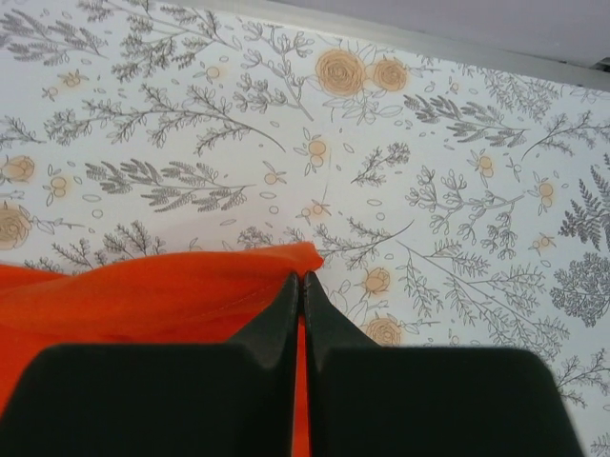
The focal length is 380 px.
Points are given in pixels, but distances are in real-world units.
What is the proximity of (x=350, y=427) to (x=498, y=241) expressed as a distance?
0.302m

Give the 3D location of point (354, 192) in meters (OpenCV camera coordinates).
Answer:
(0.036, -0.030, 0.278)

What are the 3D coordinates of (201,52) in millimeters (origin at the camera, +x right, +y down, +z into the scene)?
(-76, -133, 274)

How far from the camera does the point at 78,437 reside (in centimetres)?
2.9

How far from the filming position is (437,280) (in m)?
0.279

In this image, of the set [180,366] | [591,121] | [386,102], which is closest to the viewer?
[180,366]

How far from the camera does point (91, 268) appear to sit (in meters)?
0.240

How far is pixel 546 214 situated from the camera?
303 millimetres

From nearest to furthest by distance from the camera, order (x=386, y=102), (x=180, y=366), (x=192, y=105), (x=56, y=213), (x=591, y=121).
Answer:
(x=180, y=366) < (x=56, y=213) < (x=192, y=105) < (x=386, y=102) < (x=591, y=121)

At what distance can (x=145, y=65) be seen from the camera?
265 millimetres

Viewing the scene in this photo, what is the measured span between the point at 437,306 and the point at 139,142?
0.795 feet

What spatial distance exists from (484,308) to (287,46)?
251 mm

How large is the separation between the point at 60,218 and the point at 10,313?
0.209 feet

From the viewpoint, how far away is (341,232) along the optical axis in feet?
0.892

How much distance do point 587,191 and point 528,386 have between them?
1.184ft

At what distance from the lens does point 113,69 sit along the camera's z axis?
0.261m

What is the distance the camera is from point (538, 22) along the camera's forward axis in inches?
11.94

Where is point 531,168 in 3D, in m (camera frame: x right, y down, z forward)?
(0.187, -0.053, 0.307)

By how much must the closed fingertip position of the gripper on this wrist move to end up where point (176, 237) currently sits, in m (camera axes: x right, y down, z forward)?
(-0.085, -0.016, 0.103)

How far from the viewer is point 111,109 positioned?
0.257 metres

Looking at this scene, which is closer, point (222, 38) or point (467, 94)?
point (222, 38)

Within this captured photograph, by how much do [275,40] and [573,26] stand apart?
0.806 ft

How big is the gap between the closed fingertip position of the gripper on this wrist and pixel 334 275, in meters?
0.119

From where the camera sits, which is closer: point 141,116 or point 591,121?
point 141,116

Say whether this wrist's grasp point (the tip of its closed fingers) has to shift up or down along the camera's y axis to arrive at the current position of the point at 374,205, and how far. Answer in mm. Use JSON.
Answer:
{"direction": "up", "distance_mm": 40}

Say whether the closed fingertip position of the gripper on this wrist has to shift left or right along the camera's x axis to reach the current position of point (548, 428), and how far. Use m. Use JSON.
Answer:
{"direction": "right", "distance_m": 0.021}

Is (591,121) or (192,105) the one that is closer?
(192,105)
